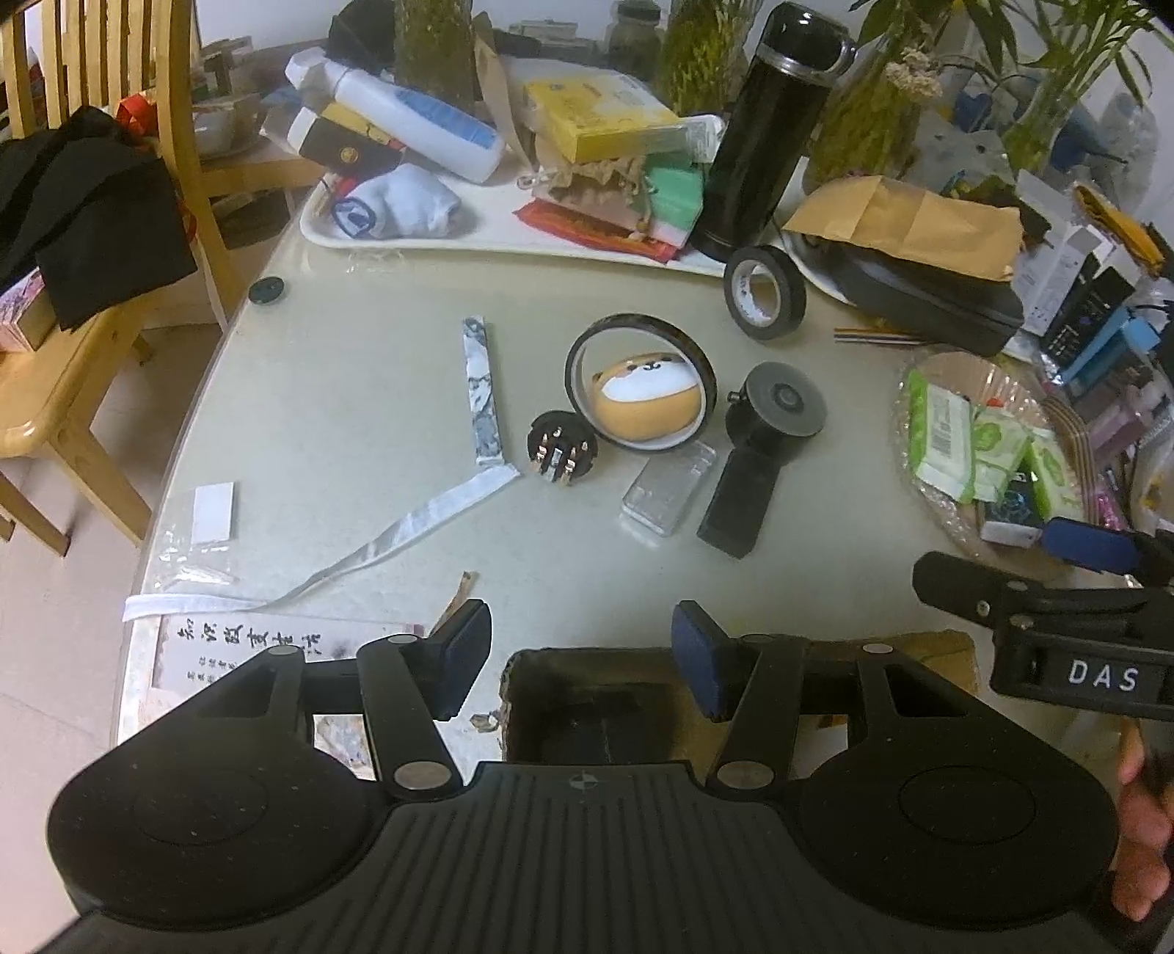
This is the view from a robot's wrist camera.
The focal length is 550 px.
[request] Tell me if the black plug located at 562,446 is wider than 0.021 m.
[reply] yes
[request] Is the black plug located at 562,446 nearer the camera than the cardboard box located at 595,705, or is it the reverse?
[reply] cardboard box
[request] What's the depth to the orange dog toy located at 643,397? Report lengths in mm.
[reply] 299
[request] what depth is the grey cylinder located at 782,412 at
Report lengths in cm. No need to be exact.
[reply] 32
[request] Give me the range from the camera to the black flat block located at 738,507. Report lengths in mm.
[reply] 311
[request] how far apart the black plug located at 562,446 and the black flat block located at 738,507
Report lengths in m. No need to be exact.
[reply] 0.11
